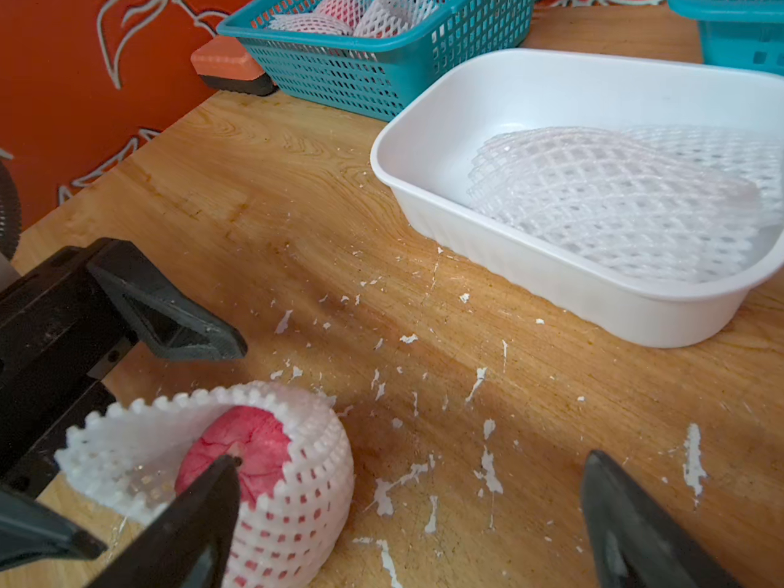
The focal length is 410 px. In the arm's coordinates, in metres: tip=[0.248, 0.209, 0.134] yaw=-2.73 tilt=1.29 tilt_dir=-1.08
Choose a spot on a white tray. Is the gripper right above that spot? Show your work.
White tray: pixel (521, 88)
Where the gripper would land: (494, 582)
Error right in the image: about 0.073 m
Error up in the image: about 0.307 m
Image right, in the arm's axes = (cos(yaw), sin(yaw)) = (cos(-2.73), sin(-2.73)) = (-0.916, -0.400)
Image up, in the arm's axes = (-sin(yaw), cos(yaw)) = (0.400, -0.916)
Move = error right * image right + error up * image up = 0.073 * (-0.916, -0.400) + 0.307 * (0.400, -0.916) = (0.056, -0.310) m
Goal = tip + move = (0.248, 0.209) + (0.056, -0.310) = (0.304, -0.101) m
Length of the move = sqrt(0.056^2 + (-0.310)^2) = 0.315 m
Lined up (within 0.02 m)? 0.315 >= 0.02, so no
